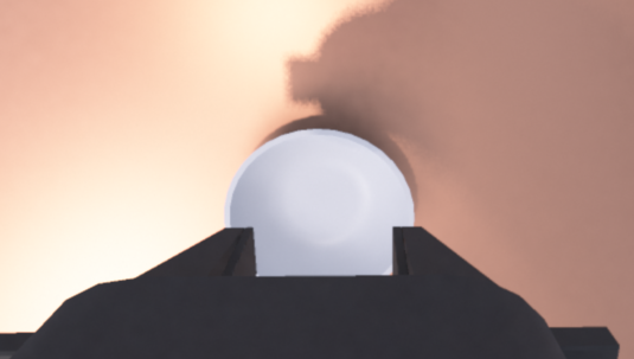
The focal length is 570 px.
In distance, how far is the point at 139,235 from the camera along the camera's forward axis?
0.348 meters

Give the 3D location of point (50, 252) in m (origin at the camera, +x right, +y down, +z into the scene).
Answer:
(-0.157, 0.043, 0.354)

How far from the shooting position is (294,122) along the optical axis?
31.9 centimetres

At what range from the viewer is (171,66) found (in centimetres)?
31.1

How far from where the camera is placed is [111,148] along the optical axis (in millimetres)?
329

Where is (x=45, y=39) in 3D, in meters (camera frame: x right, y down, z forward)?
(-0.140, -0.073, 0.309)

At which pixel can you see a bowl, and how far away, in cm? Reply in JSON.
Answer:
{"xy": [319, 205], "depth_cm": 33.1}

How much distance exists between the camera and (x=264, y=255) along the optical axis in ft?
1.077

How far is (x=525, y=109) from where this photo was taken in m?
0.309

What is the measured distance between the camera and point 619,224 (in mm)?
332

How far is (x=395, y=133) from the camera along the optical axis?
1.043ft
